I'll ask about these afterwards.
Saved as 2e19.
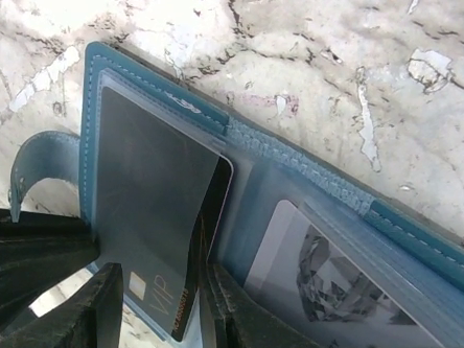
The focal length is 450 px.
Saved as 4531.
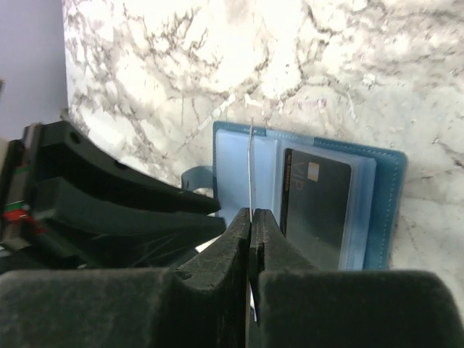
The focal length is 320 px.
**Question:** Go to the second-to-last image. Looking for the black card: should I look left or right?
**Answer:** left

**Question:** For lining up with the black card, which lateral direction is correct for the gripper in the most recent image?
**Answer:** right

